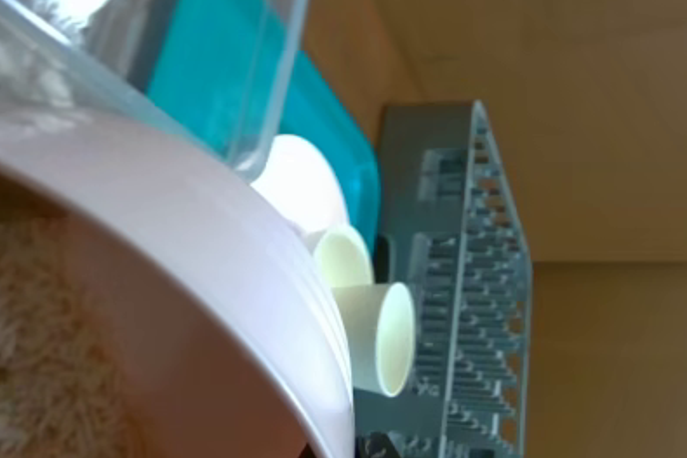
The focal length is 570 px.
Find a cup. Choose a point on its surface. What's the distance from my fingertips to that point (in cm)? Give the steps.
Where the fingertips would meet: at (345, 454), depth ≈ 9.5 cm
Cup: at (374, 305), depth ≈ 37.2 cm
Ahead = object depth − fingertip depth = 37.2 − 9.5 = 27.7 cm
Right of the fingertips ≈ 1.6 cm
Down from the fingertips ≈ 0.0 cm
Distance = √(ahead² + right² + down²) = √(27.7² + 1.6² + 0.0²) = 27.7 cm
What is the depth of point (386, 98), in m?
0.63
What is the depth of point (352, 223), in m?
0.54
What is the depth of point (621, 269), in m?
1.18
